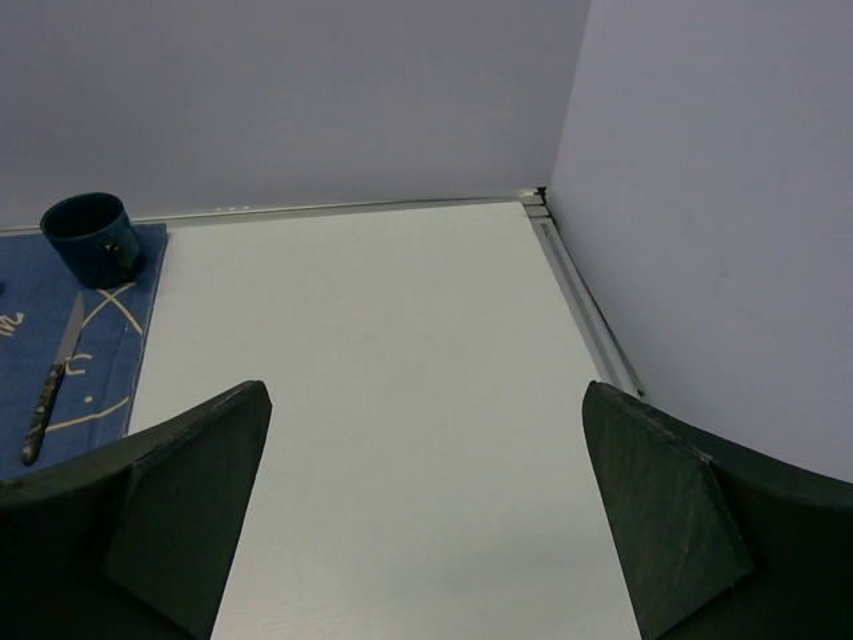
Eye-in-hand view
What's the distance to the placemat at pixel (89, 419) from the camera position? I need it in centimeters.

51.1

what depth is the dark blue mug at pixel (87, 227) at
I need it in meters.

0.635

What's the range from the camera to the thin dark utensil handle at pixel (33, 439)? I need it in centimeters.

49.1

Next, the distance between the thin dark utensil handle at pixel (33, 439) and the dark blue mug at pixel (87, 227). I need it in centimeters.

27.1

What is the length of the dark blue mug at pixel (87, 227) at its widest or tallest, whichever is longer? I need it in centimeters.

11.6

